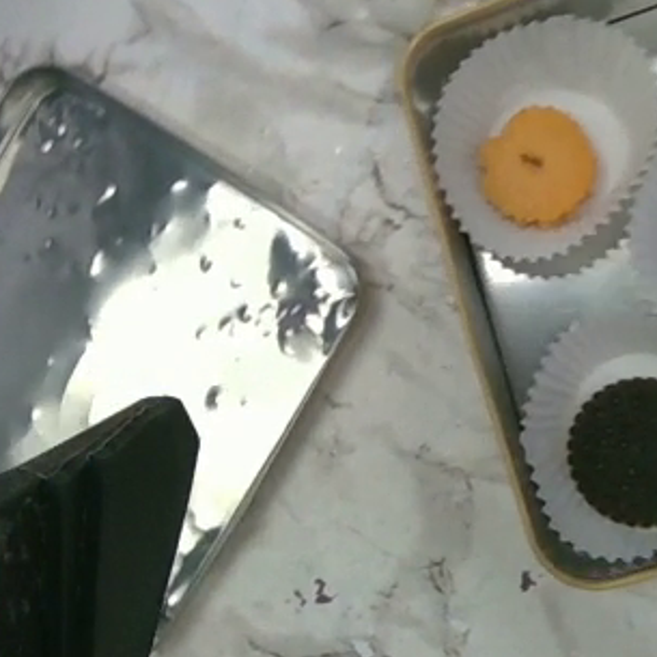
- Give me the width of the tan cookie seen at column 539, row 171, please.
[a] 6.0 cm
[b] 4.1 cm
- b
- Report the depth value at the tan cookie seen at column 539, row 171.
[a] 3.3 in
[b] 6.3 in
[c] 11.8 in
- c
